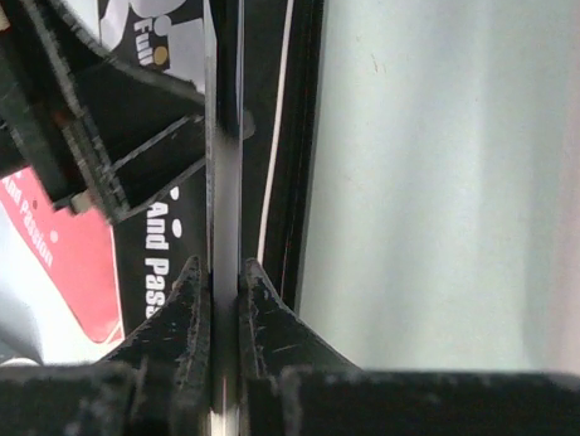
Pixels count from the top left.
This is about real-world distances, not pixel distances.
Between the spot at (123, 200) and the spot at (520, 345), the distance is 190 mm.
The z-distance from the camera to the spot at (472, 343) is 273 mm.
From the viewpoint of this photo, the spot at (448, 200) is 274 mm away.
